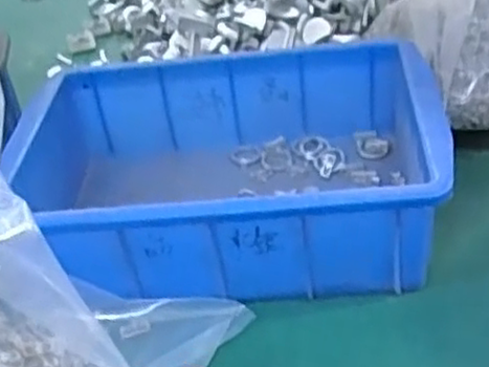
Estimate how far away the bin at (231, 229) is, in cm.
43.9
